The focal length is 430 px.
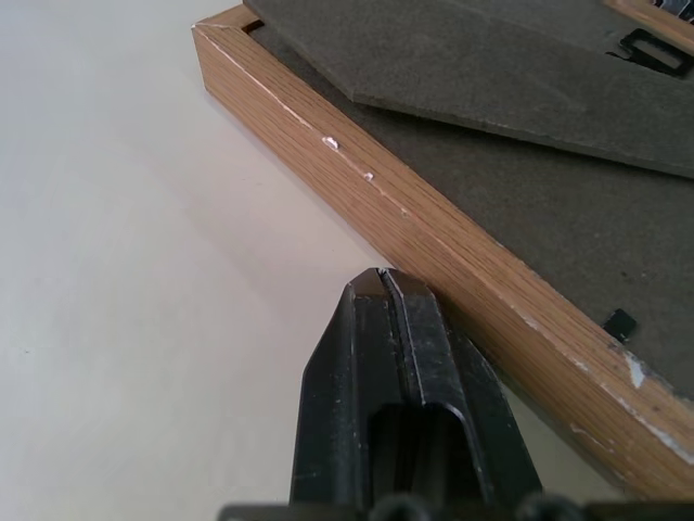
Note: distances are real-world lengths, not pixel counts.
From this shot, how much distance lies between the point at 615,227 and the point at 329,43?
3.01 inches

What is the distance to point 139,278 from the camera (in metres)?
0.10

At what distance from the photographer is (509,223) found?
9.0 centimetres

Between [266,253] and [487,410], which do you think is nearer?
[487,410]

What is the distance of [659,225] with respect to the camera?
98 mm

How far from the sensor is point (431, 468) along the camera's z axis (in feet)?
0.20

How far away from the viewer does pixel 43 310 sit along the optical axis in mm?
92

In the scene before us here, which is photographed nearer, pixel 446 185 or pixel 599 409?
pixel 599 409

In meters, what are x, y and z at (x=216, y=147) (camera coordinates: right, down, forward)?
(-0.036, -0.031, 0.116)

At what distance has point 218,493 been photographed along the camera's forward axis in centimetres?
7.7

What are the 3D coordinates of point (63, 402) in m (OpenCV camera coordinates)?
(-0.056, 0.028, 0.083)

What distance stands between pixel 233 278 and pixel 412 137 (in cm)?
5.3

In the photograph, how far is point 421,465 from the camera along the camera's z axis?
0.06m

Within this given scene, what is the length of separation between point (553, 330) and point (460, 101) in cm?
5.3

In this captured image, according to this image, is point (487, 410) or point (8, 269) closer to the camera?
point (487, 410)

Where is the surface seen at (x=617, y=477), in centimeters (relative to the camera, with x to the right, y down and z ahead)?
(4.9, 3.9, 7.7)

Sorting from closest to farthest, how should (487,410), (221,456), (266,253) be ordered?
(487,410) → (221,456) → (266,253)

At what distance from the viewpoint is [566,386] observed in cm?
7.5

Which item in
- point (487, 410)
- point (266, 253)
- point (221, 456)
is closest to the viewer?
point (487, 410)

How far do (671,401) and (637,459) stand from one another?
1.2 centimetres

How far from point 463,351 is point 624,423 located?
0.03 meters

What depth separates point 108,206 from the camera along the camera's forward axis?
10.5cm

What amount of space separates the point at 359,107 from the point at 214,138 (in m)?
0.04
